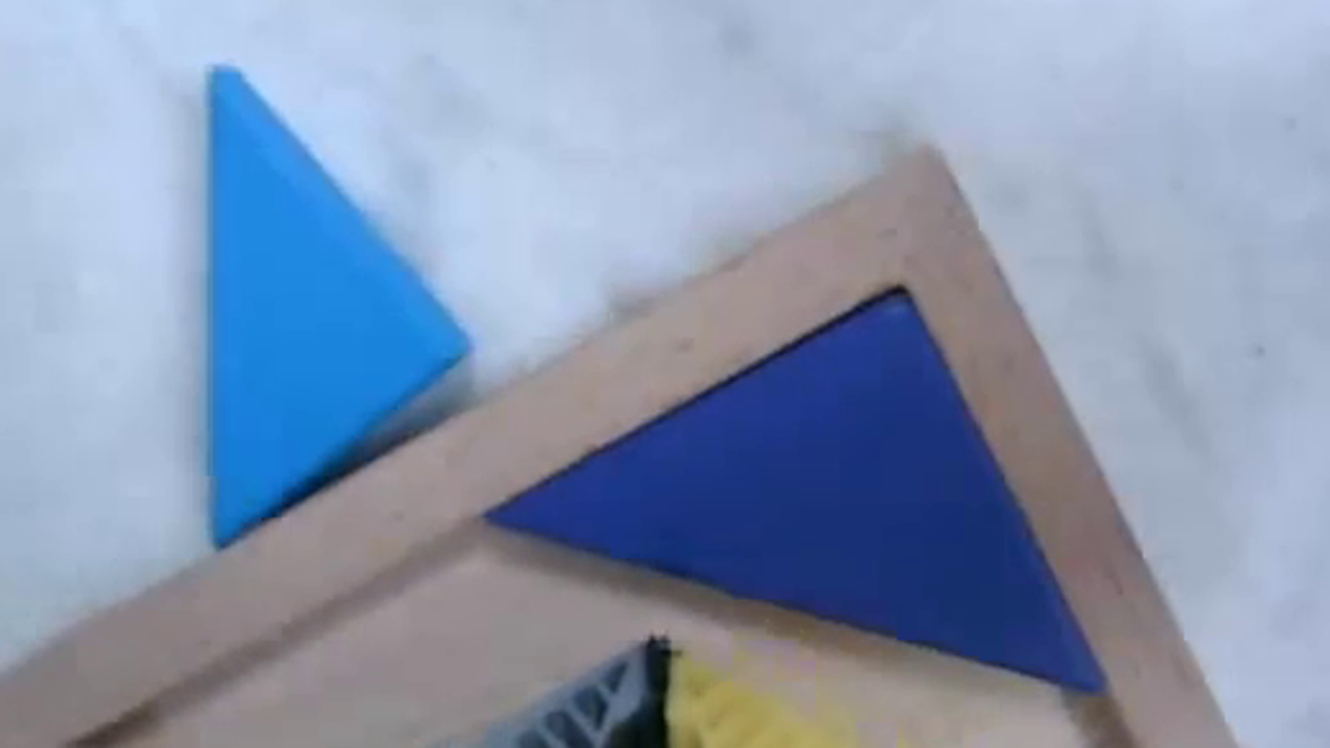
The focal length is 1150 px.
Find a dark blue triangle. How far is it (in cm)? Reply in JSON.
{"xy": [813, 493], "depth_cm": 11.7}
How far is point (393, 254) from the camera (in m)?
0.114
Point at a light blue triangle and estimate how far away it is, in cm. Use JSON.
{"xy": [298, 311], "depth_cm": 11.2}
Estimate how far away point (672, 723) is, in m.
0.112
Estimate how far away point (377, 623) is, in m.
0.123
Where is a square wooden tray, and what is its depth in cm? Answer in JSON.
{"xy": [1041, 398], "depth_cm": 11.6}
